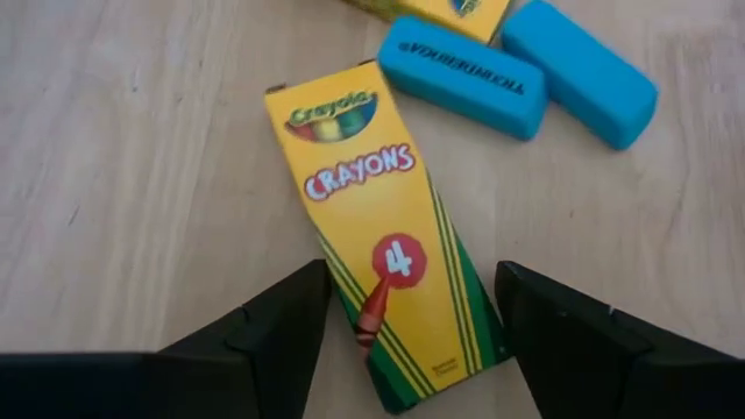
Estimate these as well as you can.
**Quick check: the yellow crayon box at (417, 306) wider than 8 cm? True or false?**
false

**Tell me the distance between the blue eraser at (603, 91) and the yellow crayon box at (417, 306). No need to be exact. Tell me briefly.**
It's about 8 cm.

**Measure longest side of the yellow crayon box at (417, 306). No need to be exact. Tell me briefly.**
Approximately 9 cm.

